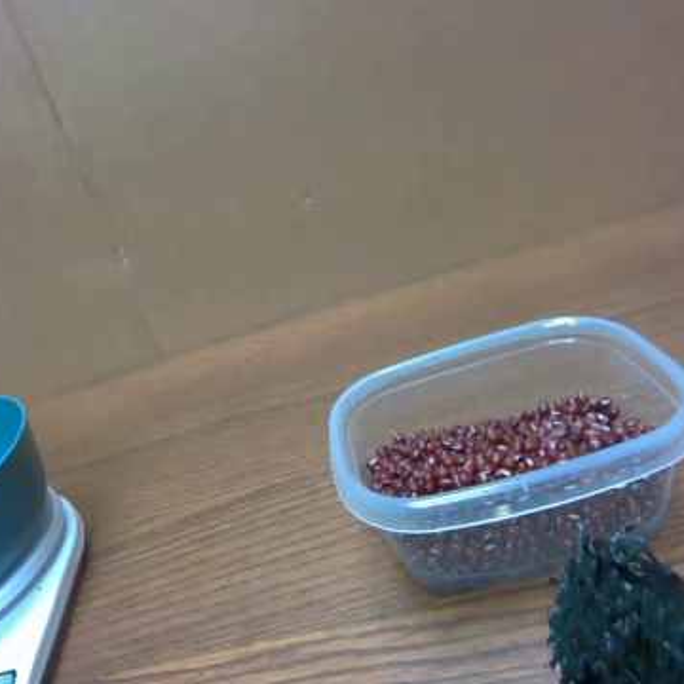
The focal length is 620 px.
Viewed in portrait after a clockwise quarter-turn, does the scale @ (6, 633) lie toward the top or bottom?
[a] top [b] bottom
Answer: a
With x growing to the right, is centre_x minus the bowl @ (479, 534)'s x less than zero?
[a] no [b] yes
Answer: b
Which of the image's two halves, left or right, should you print if you want the part of the bowl @ (479, 534) in the print?
[a] left [b] right
Answer: b
